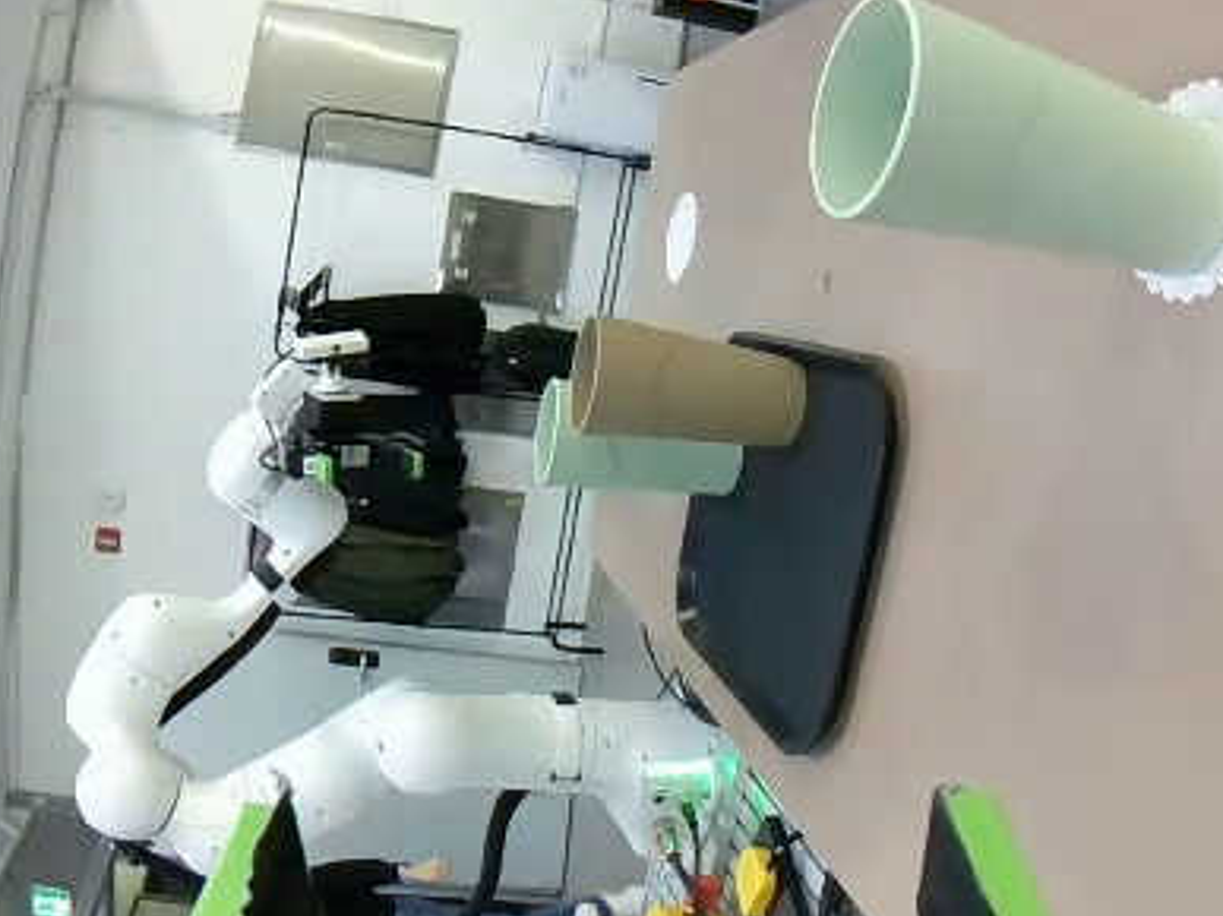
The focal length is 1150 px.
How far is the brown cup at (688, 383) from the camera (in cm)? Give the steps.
Real span ≈ 7.0 cm
Edges: (685, 438), (692, 337)
Apparent span = sqrt((692 - 685)^2 + (438 - 337)^2) = 101 px
Depth = focal length * real span / apparent span = 1150 * 7.0 / 101 = 79.7 cm
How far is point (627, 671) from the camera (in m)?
4.289
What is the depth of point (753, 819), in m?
1.160
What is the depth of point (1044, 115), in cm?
36.5
